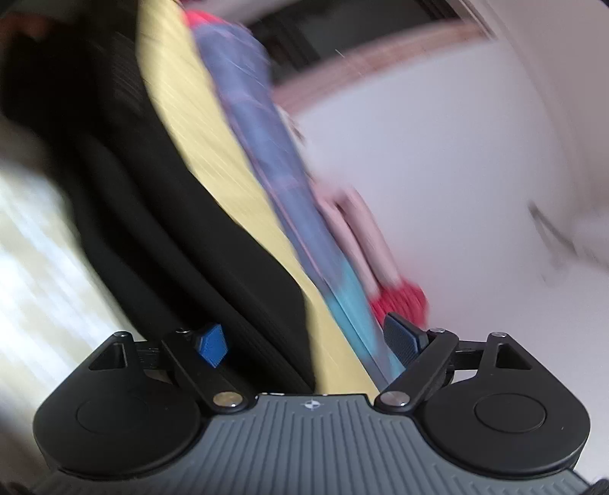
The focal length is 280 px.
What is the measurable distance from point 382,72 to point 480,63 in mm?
671

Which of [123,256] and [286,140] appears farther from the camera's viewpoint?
[286,140]

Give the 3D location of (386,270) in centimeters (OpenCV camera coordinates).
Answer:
(32.8, 10.0, 121.1)

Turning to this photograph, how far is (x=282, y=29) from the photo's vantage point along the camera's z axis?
5.013ft

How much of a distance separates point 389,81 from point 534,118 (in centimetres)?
97.7

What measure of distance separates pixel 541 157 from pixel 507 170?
0.313 m

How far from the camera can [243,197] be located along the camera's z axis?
1.075 feet

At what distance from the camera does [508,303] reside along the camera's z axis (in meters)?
1.396

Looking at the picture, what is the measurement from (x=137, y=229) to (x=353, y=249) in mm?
1114

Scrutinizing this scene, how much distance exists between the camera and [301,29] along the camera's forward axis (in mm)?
1542

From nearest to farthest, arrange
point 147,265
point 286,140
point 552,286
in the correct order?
point 147,265, point 286,140, point 552,286

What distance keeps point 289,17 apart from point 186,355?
7.195 feet

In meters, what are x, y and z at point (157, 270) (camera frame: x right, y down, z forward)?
(-0.069, 0.010, 0.114)

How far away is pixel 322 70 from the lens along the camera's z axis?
53.69 inches

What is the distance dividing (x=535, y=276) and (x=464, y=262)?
1.764ft

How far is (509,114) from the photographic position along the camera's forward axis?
126.1 cm

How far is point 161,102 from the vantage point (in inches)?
9.18

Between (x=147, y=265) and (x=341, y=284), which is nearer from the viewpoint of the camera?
(x=147, y=265)

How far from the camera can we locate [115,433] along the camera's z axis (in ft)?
0.121

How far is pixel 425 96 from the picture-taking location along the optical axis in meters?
1.324

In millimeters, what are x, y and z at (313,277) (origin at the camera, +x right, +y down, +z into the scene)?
(4, 86, 826)

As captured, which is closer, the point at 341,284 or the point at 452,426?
the point at 452,426

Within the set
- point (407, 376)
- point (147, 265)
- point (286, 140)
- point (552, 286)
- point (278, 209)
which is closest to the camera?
point (407, 376)
